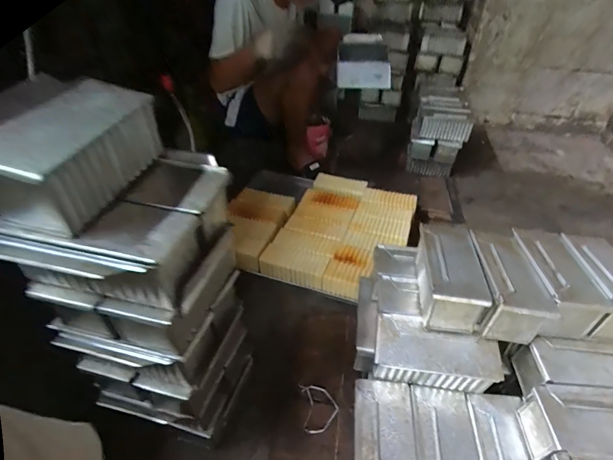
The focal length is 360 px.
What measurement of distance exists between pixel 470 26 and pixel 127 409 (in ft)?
8.011

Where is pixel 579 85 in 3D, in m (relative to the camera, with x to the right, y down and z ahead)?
(1.464, -0.763, 1.920)

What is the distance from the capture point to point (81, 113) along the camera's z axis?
42.6cm

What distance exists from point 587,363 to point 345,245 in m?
0.649

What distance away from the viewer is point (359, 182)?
4.529ft

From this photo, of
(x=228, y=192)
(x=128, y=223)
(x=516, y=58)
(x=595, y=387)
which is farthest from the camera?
(x=516, y=58)

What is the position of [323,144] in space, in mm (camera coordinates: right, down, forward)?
(86, -400, 1746)

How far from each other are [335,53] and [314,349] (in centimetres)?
118.2

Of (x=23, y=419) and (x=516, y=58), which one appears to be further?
(x=516, y=58)

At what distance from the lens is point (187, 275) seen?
1.408 ft

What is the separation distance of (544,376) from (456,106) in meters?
1.260

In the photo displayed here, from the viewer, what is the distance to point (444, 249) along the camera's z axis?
24.80 inches

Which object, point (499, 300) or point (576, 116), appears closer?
point (499, 300)

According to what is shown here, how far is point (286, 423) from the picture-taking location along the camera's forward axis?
2.393 ft

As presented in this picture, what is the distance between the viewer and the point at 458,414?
57.8 centimetres

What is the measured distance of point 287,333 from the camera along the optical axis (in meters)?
0.894

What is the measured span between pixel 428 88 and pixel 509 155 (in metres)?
0.577

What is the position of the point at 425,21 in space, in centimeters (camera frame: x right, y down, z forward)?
(69.9, -119.7, 215.8)

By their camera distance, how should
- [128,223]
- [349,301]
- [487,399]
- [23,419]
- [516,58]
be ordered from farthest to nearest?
[516,58]
[349,301]
[487,399]
[128,223]
[23,419]

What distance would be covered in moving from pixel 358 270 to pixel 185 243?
65.8 cm

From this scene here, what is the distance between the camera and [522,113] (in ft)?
6.734

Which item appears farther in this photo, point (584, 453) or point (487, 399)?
point (487, 399)

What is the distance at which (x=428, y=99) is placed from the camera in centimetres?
157.3
